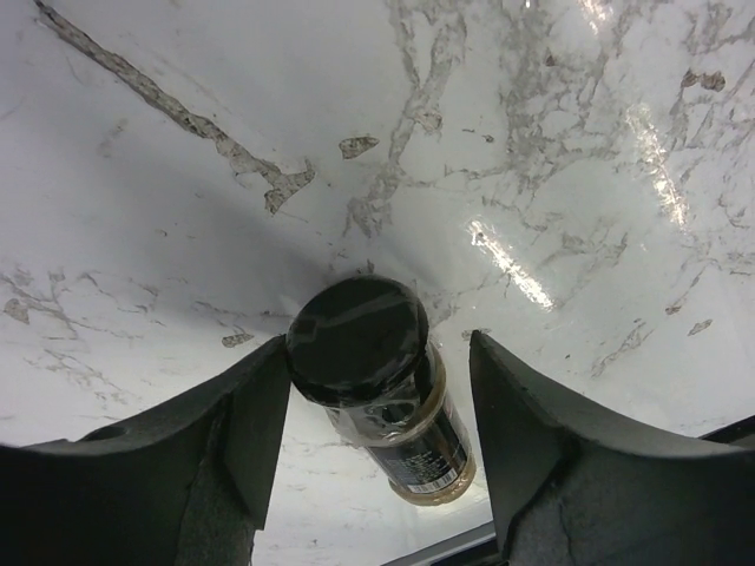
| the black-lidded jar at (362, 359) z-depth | 12.4 centimetres. |
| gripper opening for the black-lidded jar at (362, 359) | 3.7 centimetres. |
